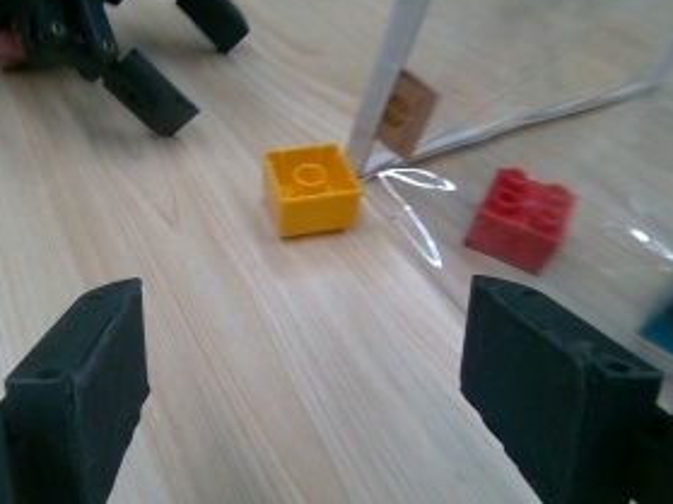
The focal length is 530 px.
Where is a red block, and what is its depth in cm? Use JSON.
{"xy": [519, 218], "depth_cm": 19.8}
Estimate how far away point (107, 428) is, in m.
0.076
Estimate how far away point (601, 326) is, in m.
0.189
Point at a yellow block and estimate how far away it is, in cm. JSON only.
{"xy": [309, 189], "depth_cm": 20.5}
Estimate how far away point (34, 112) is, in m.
0.269
